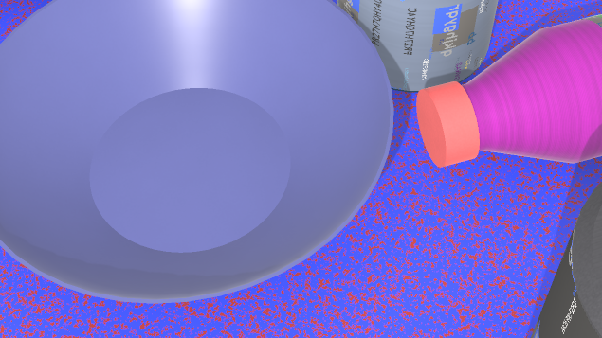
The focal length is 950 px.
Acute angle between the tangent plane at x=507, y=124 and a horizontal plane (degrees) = 58
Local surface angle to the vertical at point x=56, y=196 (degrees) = 51
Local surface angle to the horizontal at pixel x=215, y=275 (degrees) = 42
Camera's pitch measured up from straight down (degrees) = 35
